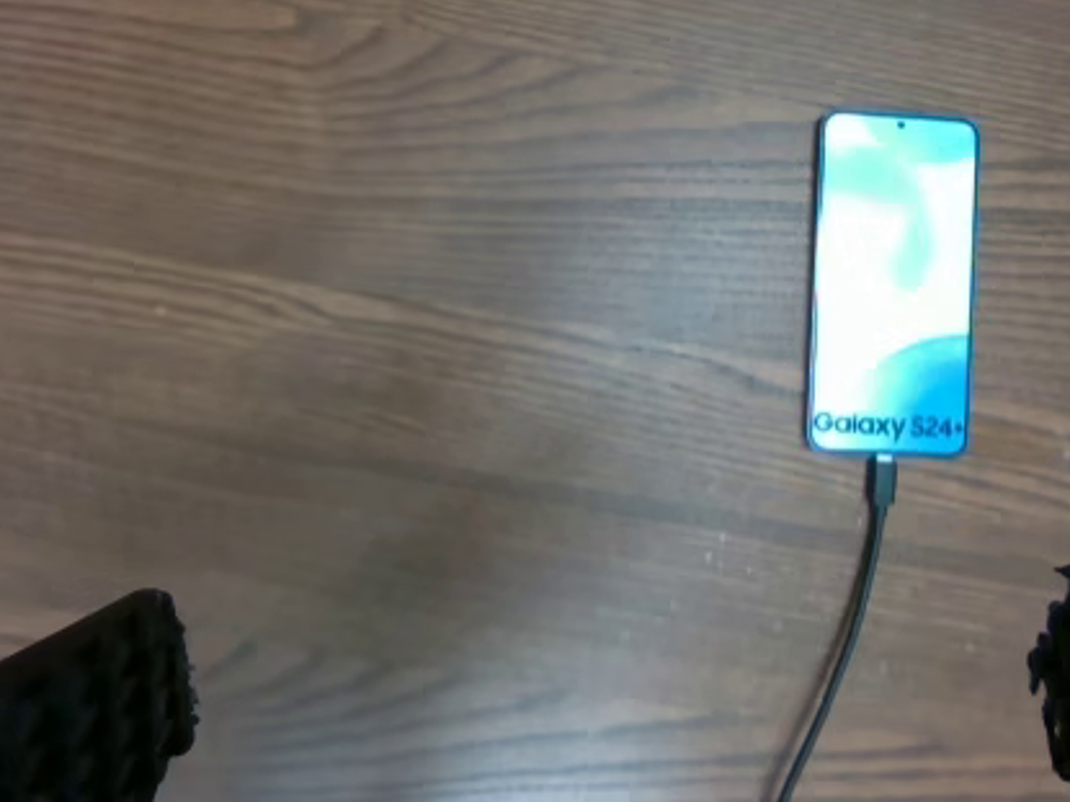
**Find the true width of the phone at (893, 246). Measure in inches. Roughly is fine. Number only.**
3

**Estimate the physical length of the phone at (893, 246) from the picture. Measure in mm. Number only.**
155

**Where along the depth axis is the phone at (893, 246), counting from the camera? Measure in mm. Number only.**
383

